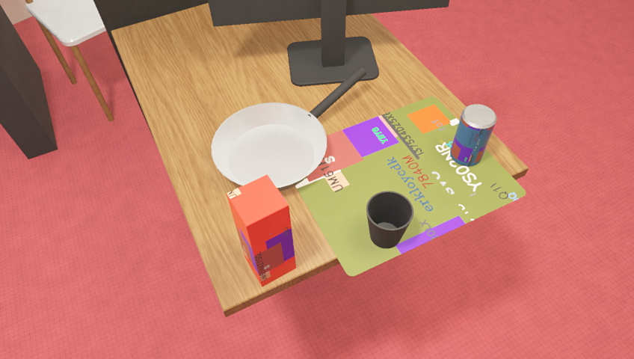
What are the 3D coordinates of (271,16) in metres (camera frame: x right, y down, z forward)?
(-0.105, -0.374, 1.078)

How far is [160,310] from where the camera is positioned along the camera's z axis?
1.676m

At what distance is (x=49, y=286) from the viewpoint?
174.3cm

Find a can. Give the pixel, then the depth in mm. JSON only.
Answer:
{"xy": [472, 134], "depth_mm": 909}

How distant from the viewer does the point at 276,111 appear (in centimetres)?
105.7

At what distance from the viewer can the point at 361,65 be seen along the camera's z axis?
117.9cm

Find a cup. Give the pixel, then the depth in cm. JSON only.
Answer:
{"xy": [389, 217], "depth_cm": 89.0}

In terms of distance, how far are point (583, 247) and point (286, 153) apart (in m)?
1.370

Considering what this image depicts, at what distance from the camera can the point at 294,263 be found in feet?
2.736

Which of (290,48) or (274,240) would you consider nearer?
(274,240)

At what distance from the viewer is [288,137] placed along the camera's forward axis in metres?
1.042

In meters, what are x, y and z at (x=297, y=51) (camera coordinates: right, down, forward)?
(-0.051, -0.329, 1.217)

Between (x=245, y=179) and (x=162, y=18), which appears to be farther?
(x=162, y=18)

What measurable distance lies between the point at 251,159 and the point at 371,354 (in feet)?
2.953

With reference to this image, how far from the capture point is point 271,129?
105.8cm

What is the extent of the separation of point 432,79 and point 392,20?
1703 mm

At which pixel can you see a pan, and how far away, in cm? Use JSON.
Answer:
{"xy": [275, 140], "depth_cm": 103.7}

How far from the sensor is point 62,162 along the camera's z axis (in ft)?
6.917

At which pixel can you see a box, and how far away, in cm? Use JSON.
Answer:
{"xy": [264, 229], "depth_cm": 70.2}

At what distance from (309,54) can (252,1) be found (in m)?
0.221

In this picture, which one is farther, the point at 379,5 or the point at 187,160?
the point at 379,5
